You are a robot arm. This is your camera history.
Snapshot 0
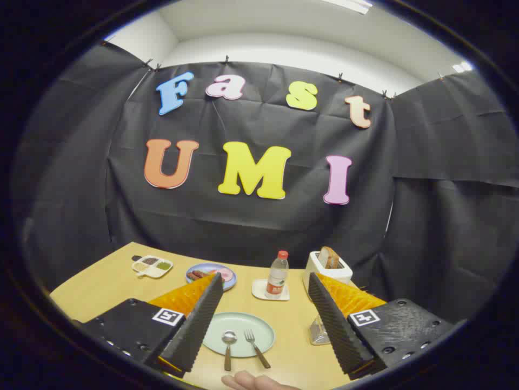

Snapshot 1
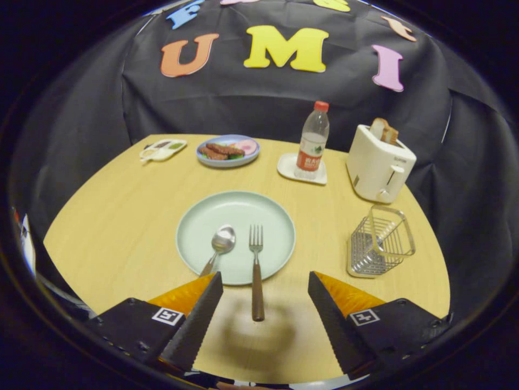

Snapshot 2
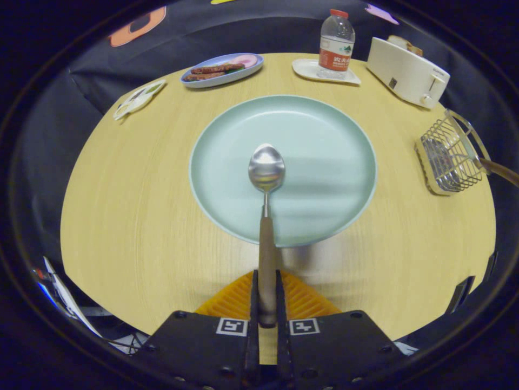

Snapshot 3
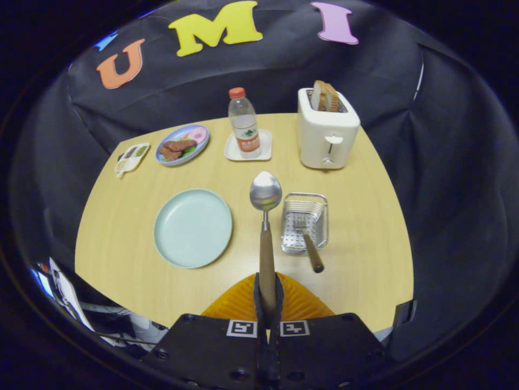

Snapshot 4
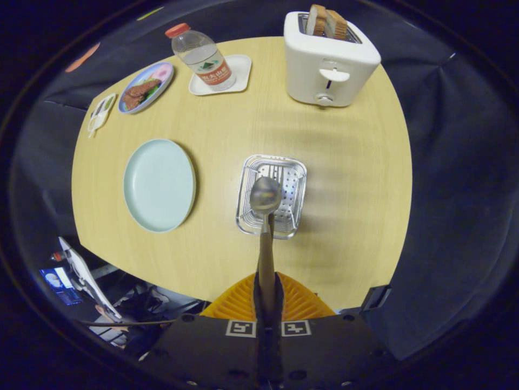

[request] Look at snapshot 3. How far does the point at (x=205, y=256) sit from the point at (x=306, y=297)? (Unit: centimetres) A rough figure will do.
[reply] 29 centimeters
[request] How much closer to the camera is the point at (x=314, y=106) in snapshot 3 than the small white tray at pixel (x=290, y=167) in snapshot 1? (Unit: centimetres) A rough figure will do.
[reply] 12 centimeters
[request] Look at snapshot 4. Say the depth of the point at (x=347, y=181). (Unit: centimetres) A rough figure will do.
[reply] 27 centimeters
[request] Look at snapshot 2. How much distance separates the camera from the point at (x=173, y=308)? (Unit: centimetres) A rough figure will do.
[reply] 14 centimeters
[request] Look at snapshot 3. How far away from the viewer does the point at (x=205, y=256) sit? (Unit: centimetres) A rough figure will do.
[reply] 33 centimeters
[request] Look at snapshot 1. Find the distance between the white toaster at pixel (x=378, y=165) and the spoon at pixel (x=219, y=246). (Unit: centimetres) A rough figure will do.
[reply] 37 centimeters
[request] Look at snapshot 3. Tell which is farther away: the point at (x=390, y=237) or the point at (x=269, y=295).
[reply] the point at (x=390, y=237)
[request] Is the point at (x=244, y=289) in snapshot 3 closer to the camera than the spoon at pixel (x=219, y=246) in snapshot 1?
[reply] yes
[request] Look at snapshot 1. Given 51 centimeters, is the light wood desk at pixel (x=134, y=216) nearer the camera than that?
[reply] yes
